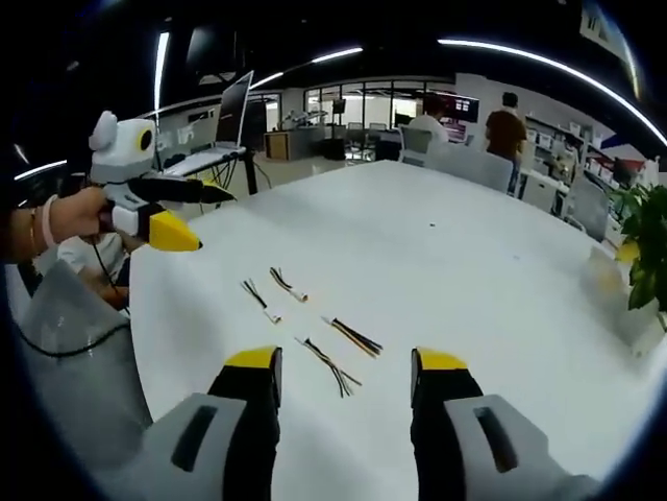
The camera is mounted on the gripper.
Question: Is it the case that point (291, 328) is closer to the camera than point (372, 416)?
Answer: no

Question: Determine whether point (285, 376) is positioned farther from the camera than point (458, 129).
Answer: no

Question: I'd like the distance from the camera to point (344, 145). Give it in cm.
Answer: 476.6 centimetres

